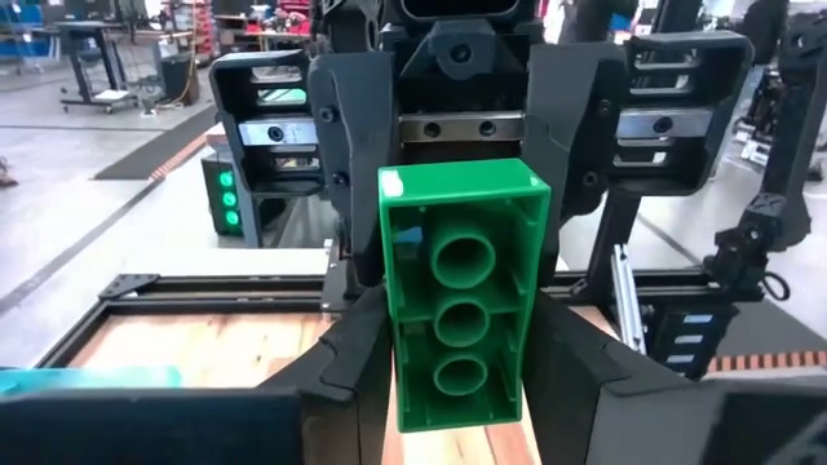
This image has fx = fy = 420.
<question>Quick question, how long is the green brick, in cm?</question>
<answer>roughly 6.4 cm</answer>
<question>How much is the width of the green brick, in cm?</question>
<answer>roughly 3.0 cm</answer>
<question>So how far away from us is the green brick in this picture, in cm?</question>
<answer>roughly 8.6 cm</answer>
